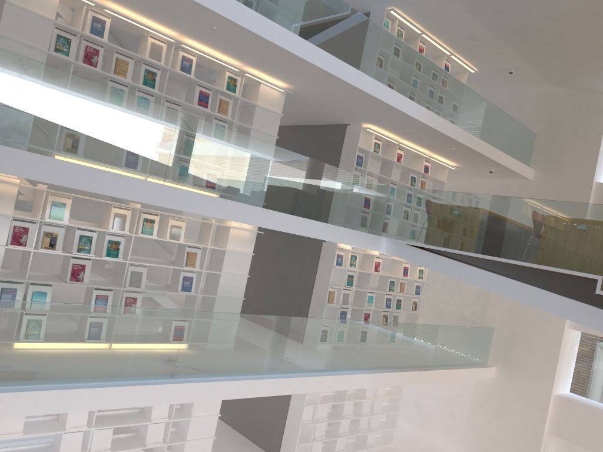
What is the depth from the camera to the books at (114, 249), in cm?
617.0
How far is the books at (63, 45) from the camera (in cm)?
552.6
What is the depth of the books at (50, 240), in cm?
569.2
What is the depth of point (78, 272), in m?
5.91
